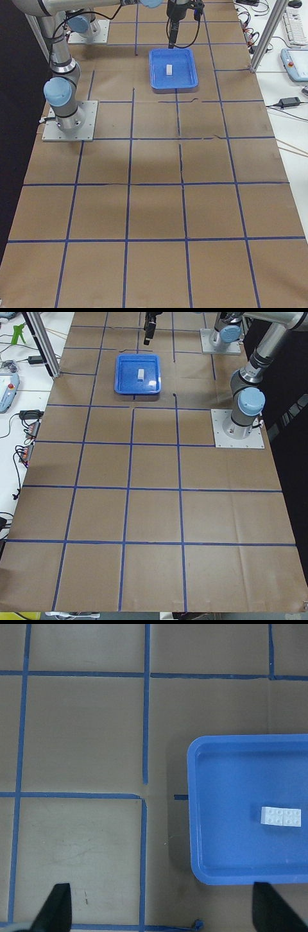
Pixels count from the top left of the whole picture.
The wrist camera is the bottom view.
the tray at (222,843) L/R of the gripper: right
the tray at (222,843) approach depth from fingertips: 15.1 inches
